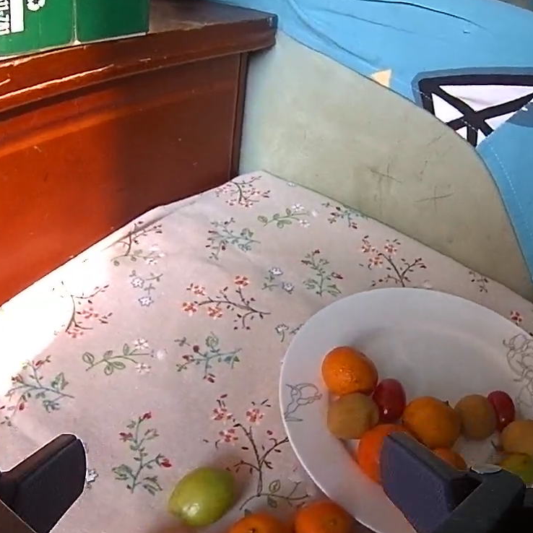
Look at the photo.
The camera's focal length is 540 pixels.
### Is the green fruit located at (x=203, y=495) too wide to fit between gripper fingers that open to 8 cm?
nope

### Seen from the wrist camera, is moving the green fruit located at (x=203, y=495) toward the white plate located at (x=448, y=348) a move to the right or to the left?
right

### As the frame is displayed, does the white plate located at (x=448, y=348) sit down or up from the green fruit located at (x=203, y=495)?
up

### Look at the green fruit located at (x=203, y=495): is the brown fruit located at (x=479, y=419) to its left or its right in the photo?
right

